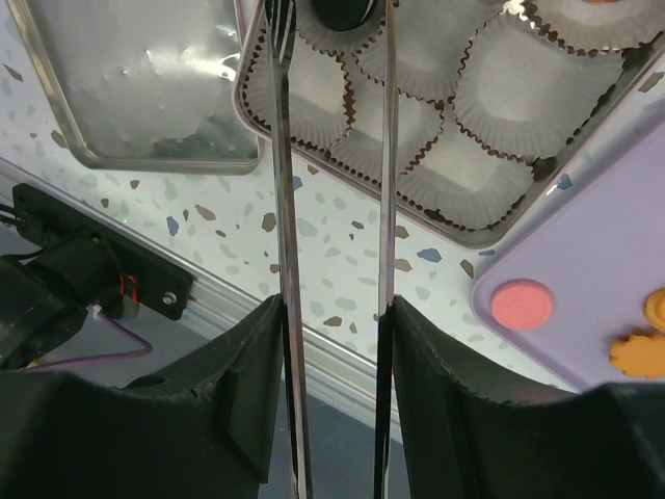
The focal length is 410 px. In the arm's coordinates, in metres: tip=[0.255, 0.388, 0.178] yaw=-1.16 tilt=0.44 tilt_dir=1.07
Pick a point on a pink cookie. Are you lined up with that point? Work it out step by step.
Pink cookie: at (523, 304)
Going straight down, the gripper lands at: (398, 180)
Gap right in the image ≈ 0.099 m
Gap up in the image ≈ -0.099 m
Image right, in the arm's axes = (cos(yaw), sin(yaw)) = (cos(-1.16), sin(-1.16)) = (0.399, -0.917)
Image up, in the arm's axes = (-sin(yaw), cos(yaw)) = (0.917, 0.399)
Move = gap right * image right + gap up * image up = 0.099 * (0.399, -0.917) + (-0.099) * (0.917, 0.399) = (-0.051, -0.130) m
New position = tip + move = (0.255, 0.388) + (-0.051, -0.130) = (0.204, 0.258) m
Length of the move = sqrt((-0.051)^2 + (-0.130)^2) = 0.140 m
Lined up (within 0.02 m)? 0.140 >= 0.02, so no
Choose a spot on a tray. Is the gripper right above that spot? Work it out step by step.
Tray: at (139, 87)
Going straight down, the gripper lands at: (398, 180)
Gap right in the image ≈ -0.207 m
Gap up in the image ≈ 0.045 m
Image right, in the arm's axes = (cos(yaw), sin(yaw)) = (cos(-1.16), sin(-1.16)) = (0.399, -0.917)
Image up, in the arm's axes = (-sin(yaw), cos(yaw)) = (0.917, 0.399)
Move = gap right * image right + gap up * image up = -0.207 * (0.399, -0.917) + 0.045 * (0.917, 0.399) = (-0.041, 0.208) m
New position = tip + move = (0.255, 0.388) + (-0.041, 0.208) = (0.214, 0.596) m
Length of the move = sqrt((-0.041)^2 + 0.208^2) = 0.212 m
Lined up (within 0.02 m)? 0.212 >= 0.02, so no
